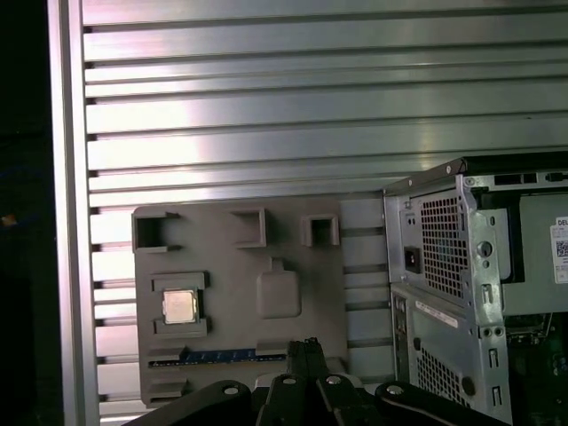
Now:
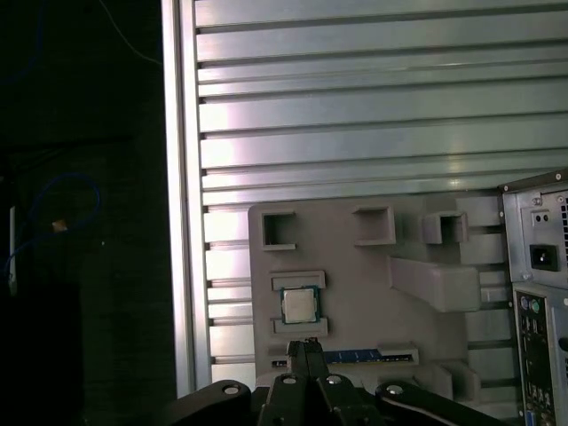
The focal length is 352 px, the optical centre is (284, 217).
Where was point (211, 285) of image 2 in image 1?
[101, 286]
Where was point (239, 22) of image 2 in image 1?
[127, 22]
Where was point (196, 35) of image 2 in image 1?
[83, 35]
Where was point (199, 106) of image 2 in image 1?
[86, 107]
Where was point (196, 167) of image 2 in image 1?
[83, 168]
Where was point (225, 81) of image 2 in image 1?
[116, 81]
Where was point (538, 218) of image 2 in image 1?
[409, 221]
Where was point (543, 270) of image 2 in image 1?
[411, 272]
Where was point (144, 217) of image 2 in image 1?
hidden
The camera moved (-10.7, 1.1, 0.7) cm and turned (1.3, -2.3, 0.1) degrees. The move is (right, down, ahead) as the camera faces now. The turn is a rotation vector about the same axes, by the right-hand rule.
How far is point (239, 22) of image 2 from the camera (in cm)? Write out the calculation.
Match in image 1: (127, 22)
Lens distortion: small
Without the rotation = (127, 22) rotated by (-1.3, 2.3, -0.1) degrees = (145, 36)
Disparity in x = 145 - 239 = -94 px
Pixels from centre = 145 - 284 = -139 px
Depth = (focal length × move right - pixels from centre × move ahead) / disparity = (352 × (-10.7) - (-139) × 0.7) / (-94) = (-3766.4 - (-97.3)) / (-94) = -3669.1 / (-94) = 39.0 cm
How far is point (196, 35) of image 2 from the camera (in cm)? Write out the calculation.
Match in image 1: (83, 35)
Lens distortion: small
Without the rotation = (83, 35) rotated by (-1.3, 2.3, -0.1) degrees = (103, 49)
Disparity in x = 103 - 196 = -93 px
Pixels from centre = 103 - 284 = -181 px
Depth = (focal length × move right - pixels from centre × move ahead) / disparity = (352 × (-10.7) - (-181) × 0.7) / (-93) = (-3766.4 - (-126.7)) / (-93) = -3639.7 / (-93) = 39.1 cm
